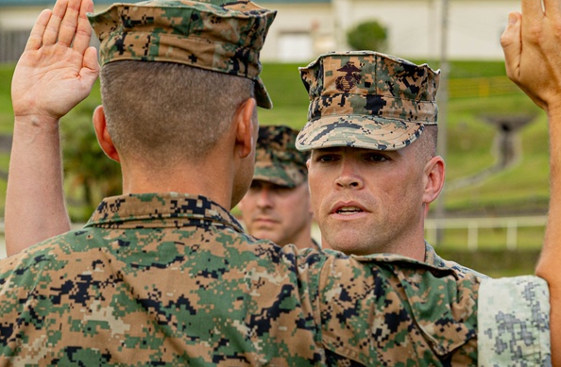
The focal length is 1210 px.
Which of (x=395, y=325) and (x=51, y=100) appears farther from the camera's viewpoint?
(x=51, y=100)

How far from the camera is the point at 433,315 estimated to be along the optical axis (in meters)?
2.23

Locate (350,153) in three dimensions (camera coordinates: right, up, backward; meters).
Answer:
(0.24, 0.10, -4.10)

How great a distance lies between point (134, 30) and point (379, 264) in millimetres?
733

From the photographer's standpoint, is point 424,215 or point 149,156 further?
point 424,215

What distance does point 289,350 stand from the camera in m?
2.31

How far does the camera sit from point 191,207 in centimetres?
250

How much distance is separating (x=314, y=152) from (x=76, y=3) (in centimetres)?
120

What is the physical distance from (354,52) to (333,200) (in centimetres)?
51

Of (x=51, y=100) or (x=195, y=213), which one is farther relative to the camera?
(x=51, y=100)

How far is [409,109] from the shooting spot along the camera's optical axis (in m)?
4.10

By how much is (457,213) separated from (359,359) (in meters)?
40.5

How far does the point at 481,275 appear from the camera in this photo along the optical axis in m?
2.71

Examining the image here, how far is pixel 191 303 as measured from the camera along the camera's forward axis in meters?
2.37

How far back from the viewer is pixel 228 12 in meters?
2.56

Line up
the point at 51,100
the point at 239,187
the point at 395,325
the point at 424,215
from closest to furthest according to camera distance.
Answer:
the point at 395,325
the point at 239,187
the point at 51,100
the point at 424,215

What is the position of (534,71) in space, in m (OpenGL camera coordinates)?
(0.50, 0.22, -2.38)

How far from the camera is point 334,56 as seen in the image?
4.20 metres

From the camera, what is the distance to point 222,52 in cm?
255

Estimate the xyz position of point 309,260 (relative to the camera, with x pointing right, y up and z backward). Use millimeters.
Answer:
(57, -152, -2381)

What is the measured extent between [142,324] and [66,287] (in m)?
0.18

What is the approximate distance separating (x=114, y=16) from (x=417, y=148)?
1.75 meters

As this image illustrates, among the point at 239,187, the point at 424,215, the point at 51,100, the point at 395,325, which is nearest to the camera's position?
the point at 395,325
